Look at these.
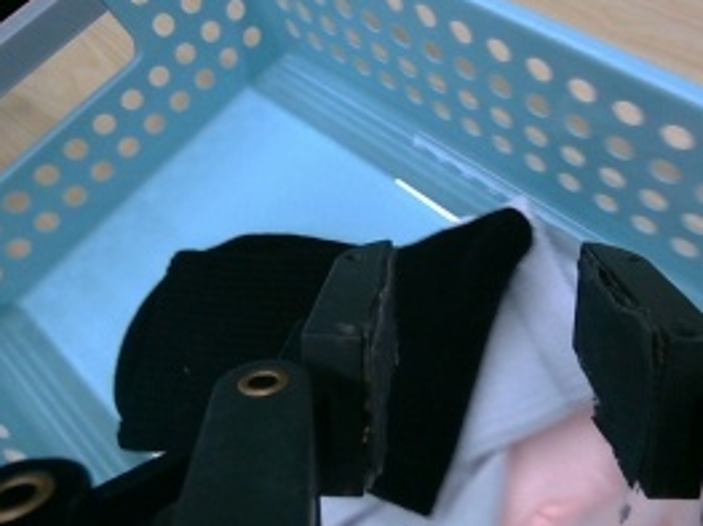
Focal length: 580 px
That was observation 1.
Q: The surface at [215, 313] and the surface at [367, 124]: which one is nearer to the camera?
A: the surface at [215, 313]
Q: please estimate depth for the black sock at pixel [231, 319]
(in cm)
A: 20.9 centimetres
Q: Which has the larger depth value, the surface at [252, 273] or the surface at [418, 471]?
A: the surface at [252, 273]
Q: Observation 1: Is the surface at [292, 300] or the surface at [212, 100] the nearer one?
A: the surface at [292, 300]
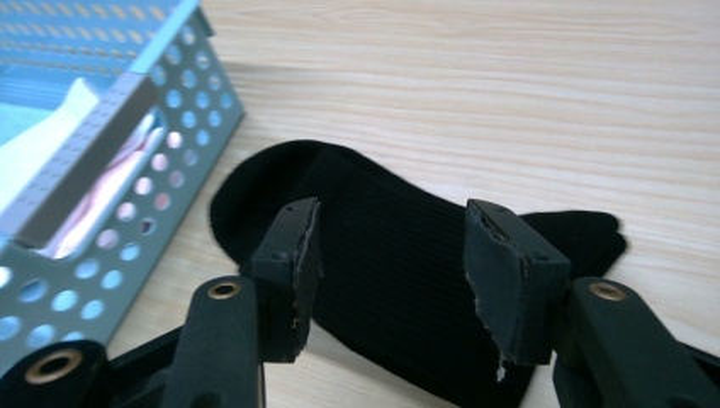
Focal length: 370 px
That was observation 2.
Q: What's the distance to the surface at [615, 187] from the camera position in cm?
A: 18.6 centimetres
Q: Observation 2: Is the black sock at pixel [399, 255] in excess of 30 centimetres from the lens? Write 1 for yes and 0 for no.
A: 0
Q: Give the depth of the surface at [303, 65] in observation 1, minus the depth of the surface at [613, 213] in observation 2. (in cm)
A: 10.3 centimetres
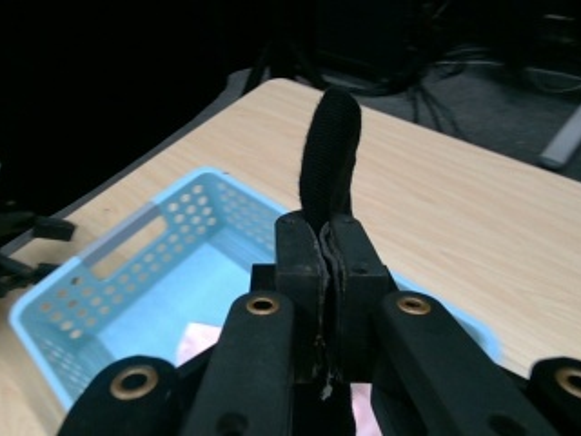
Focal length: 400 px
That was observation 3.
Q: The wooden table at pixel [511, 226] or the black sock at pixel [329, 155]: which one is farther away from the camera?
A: the wooden table
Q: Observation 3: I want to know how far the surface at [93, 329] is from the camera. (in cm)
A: 35.6 centimetres
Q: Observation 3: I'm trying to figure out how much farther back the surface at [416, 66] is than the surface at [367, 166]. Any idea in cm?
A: 116.6 centimetres
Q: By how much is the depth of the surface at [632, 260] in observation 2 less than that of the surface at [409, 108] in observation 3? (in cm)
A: 143.6 centimetres
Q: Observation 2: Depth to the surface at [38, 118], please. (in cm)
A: 29.3 centimetres
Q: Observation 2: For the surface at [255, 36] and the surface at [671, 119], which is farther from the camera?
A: the surface at [255, 36]
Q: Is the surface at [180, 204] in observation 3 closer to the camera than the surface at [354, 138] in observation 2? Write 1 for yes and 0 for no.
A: 0
